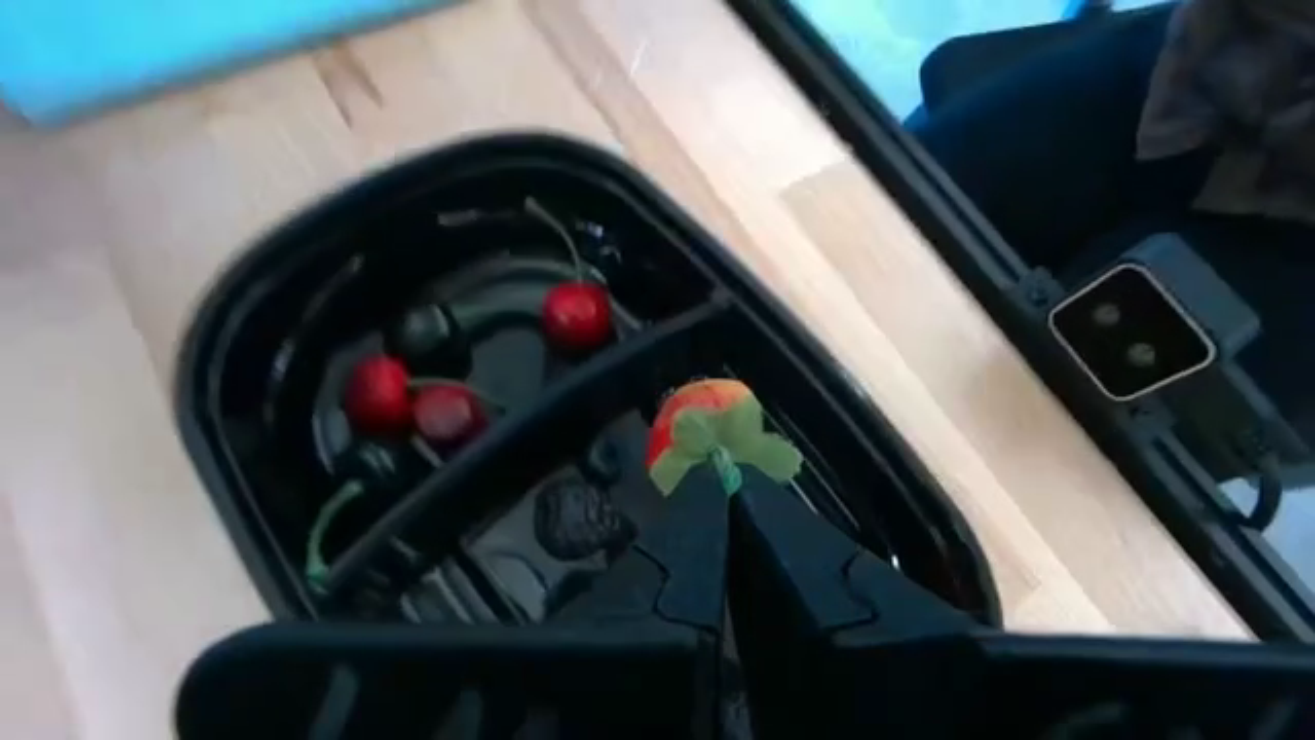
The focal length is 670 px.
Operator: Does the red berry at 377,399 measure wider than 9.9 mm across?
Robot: yes
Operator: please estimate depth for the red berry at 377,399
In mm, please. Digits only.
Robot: 214
